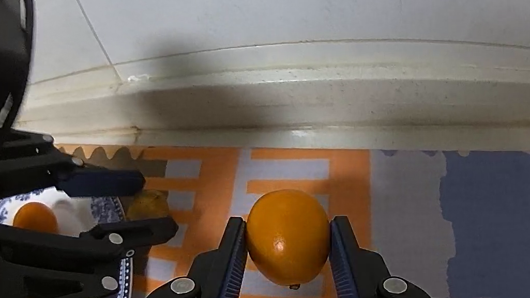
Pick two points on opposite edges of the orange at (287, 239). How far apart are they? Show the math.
Physical size: about 3.6 cm
Endpoints: (287, 189), (287, 285)
Size in the image = 285 - 189 = 96 px
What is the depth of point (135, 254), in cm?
18.0
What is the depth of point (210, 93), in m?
0.217
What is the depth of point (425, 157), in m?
0.191
